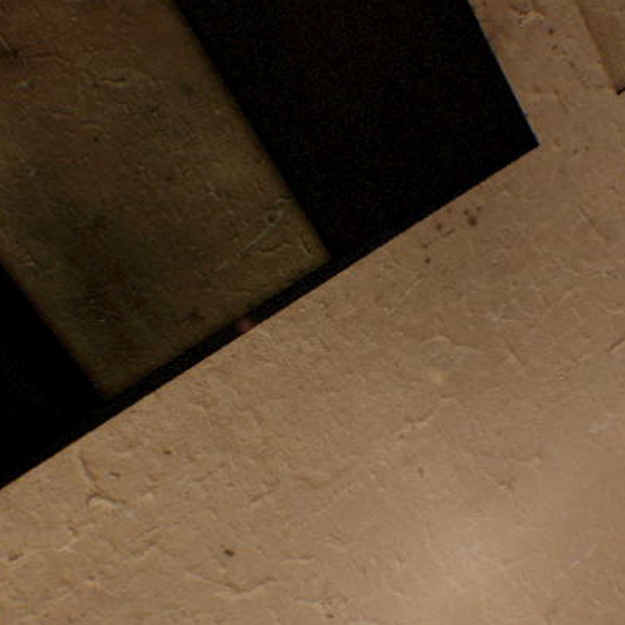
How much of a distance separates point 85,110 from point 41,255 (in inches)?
67.9

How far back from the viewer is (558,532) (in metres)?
2.24

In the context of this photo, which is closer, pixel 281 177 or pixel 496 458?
pixel 496 458

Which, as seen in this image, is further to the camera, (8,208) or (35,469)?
(8,208)

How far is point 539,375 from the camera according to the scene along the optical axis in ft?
7.34

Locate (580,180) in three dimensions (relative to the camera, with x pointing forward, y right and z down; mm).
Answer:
(2280, 1238, -600)

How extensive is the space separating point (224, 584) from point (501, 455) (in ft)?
4.34

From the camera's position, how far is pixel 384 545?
6.90ft

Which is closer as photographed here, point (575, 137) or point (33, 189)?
point (575, 137)

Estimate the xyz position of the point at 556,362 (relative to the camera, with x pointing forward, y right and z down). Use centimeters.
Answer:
(225, 115, 24)

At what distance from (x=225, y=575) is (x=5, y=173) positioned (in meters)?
5.69

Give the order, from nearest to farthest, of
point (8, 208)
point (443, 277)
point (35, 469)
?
point (35, 469), point (443, 277), point (8, 208)

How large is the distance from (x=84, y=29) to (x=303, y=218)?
316 cm

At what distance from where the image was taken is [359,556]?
6.84 ft

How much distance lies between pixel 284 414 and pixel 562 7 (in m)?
2.17

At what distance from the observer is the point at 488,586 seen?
2.18m

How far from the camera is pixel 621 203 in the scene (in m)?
2.32

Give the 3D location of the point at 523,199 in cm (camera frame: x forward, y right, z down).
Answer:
(223, 95, -50)

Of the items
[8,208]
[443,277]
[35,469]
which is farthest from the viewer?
[8,208]

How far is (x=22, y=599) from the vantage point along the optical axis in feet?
6.16

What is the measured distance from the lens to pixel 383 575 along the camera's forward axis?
2.10 m

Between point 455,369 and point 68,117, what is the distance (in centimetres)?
577

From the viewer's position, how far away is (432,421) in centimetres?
215
